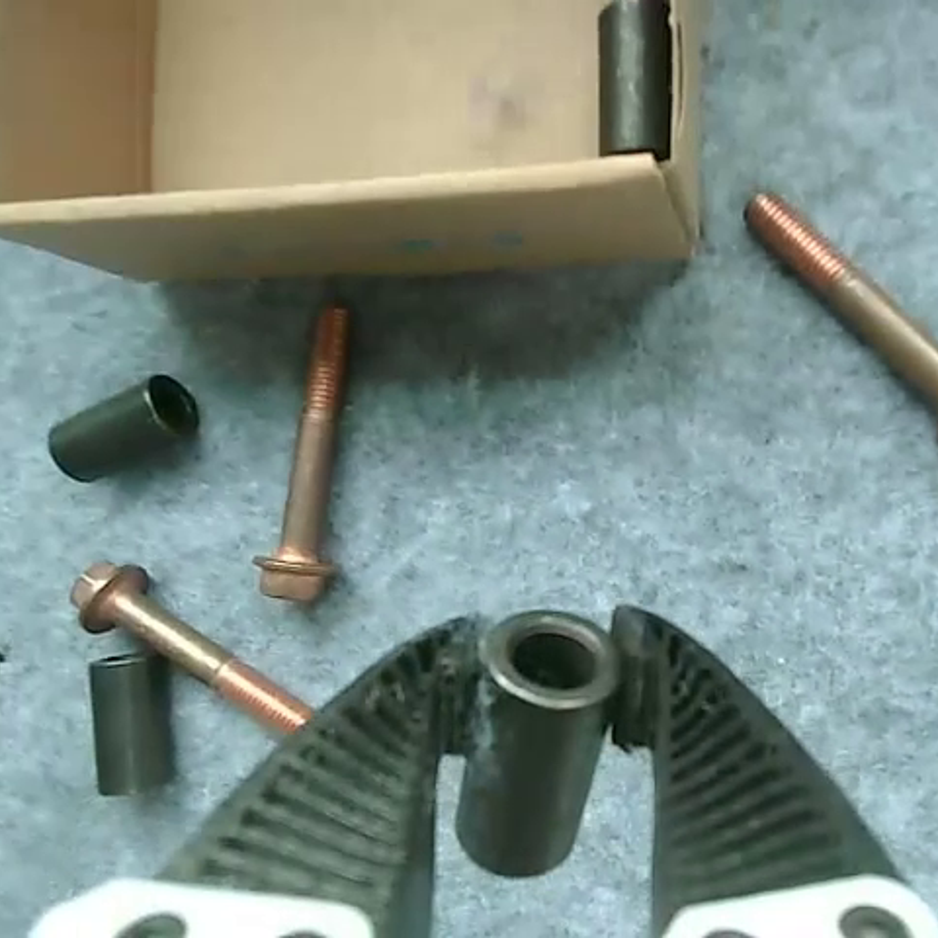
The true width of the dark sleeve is 17 mm.
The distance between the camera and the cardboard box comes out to 179 mm.
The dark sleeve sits 113 mm from the camera.
